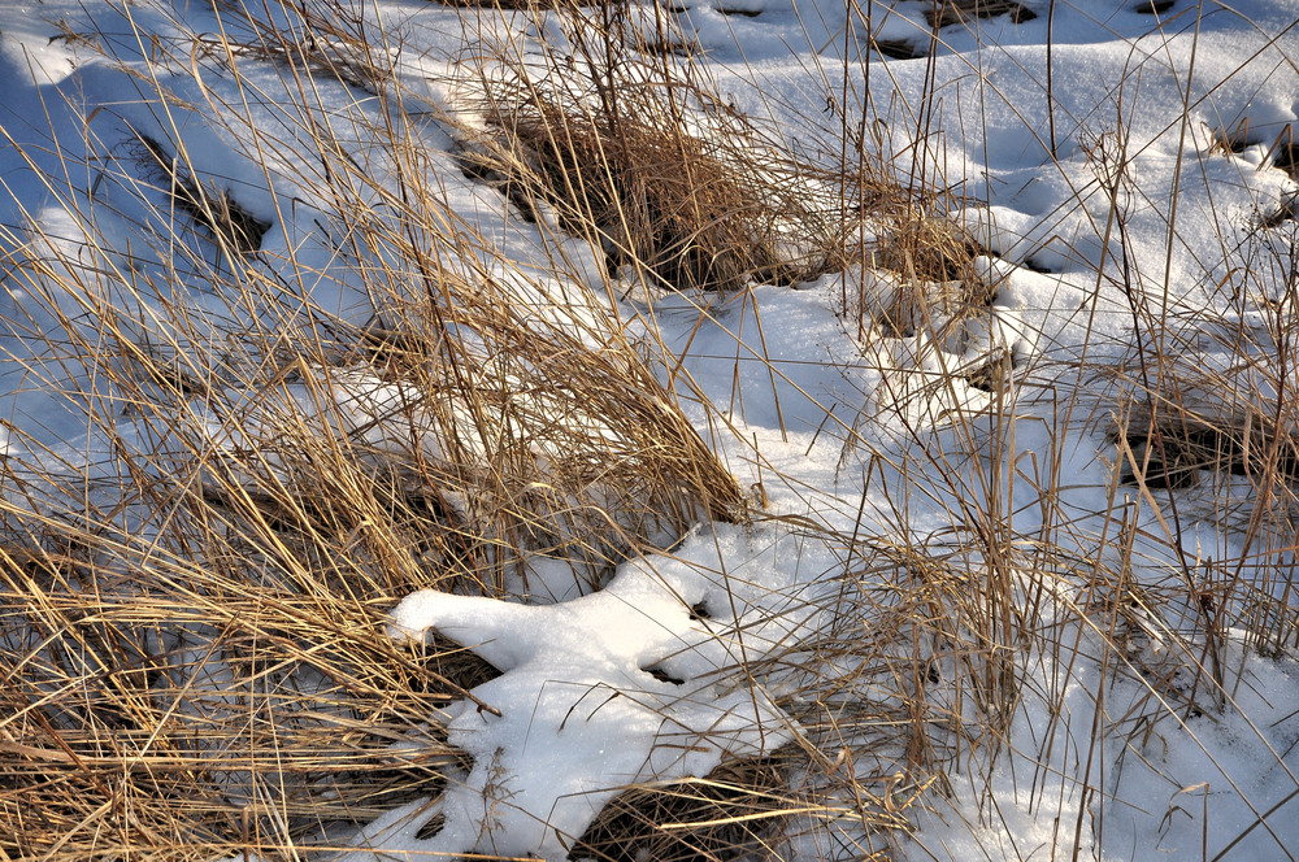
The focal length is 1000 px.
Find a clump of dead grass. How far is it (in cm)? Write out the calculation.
Position in the image: (656, 168)
Edge pixels: (477, 82), (843, 261)
Span in pixels = √((843 − 477)² + (261 − 82)²) = 407 px
Actual span ≈ 70.0 cm
Depth = focal length × actual span / span in pixels = 1000 × 70.0 / 407 = 172.0 cm
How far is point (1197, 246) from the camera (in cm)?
171.2
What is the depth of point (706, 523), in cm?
133.6
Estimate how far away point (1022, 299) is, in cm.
161.3
